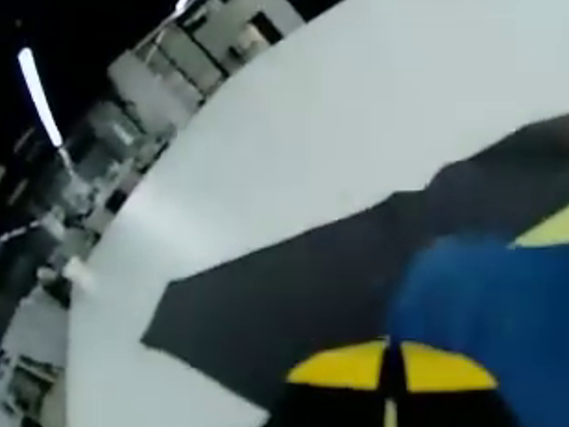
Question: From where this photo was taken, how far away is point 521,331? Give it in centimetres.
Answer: About 12.1 centimetres

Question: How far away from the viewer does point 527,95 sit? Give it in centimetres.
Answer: About 20.9 centimetres

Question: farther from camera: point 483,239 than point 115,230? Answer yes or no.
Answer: No

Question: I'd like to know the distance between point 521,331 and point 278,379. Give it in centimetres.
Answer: About 14.6 centimetres

